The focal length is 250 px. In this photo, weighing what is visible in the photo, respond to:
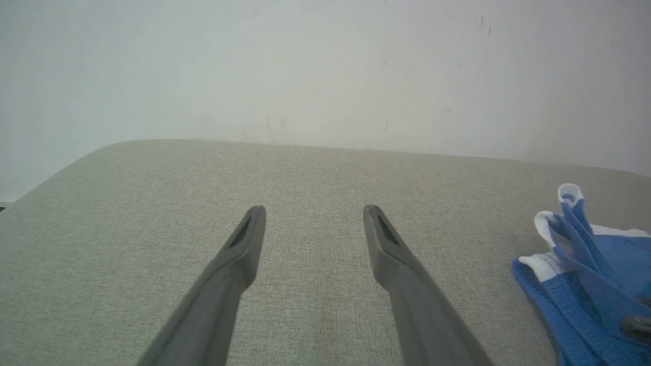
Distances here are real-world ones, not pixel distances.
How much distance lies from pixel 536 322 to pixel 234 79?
1.864 ft

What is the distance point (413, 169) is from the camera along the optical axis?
0.352m

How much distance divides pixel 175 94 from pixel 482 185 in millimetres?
594

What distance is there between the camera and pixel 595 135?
56.7cm

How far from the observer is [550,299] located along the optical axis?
177 millimetres

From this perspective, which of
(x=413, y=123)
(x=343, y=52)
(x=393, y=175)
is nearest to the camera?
(x=393, y=175)

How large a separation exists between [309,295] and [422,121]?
0.486 metres

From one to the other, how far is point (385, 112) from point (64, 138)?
783 mm

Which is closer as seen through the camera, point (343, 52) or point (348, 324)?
point (348, 324)

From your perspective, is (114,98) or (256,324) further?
(114,98)

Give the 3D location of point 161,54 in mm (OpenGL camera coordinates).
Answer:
(-319, 243, -482)

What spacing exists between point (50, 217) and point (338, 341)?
1.074ft

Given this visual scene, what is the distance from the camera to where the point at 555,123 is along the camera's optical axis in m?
0.553

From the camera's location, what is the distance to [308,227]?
0.801ft

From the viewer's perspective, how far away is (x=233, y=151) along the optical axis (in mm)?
393

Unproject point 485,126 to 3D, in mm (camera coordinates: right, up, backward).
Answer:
(371, 115, -561)

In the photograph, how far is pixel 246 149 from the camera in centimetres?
40.0

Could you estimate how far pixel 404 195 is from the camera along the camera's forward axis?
0.963ft

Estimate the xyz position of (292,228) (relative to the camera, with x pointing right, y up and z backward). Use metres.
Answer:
(-0.030, -0.050, -0.243)

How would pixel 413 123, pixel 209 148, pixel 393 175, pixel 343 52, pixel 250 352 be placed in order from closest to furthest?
pixel 250 352
pixel 393 175
pixel 209 148
pixel 343 52
pixel 413 123

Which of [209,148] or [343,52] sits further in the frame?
[343,52]

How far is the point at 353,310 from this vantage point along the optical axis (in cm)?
18.0

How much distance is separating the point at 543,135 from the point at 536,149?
0.036 m
